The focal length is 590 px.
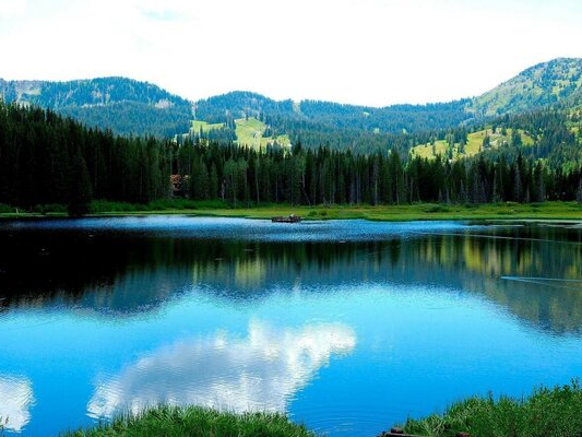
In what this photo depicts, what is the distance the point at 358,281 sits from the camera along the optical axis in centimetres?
4018

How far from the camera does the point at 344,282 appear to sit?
1567 inches

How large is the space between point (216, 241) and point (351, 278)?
95.0ft

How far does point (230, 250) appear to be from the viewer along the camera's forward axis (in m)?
57.9

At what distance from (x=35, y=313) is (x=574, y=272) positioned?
3664cm

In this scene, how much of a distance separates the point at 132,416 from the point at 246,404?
339cm

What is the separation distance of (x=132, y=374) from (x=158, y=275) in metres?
22.5

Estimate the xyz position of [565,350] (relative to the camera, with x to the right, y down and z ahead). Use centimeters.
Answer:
(1071, 515, 2269)

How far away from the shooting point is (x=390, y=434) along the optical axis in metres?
12.2

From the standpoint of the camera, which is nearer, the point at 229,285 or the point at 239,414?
the point at 239,414

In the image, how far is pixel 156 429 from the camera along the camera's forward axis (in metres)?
12.9

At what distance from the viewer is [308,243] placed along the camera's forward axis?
6685 cm

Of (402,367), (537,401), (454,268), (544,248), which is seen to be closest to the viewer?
(537,401)

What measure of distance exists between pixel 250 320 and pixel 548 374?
13498 millimetres

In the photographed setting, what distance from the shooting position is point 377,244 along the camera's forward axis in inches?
2561

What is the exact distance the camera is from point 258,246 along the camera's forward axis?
62532 millimetres

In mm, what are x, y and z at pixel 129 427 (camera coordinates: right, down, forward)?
(-3724, 4822, 13544)

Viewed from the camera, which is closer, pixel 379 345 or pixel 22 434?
pixel 22 434

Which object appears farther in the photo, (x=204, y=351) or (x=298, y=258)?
(x=298, y=258)

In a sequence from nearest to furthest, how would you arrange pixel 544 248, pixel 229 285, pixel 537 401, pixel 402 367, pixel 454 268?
pixel 537 401 → pixel 402 367 → pixel 229 285 → pixel 454 268 → pixel 544 248

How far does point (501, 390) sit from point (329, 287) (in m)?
19.8

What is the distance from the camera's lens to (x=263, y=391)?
18.1 metres

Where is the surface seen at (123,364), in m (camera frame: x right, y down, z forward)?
(-6.00, 5.24, 21.10)
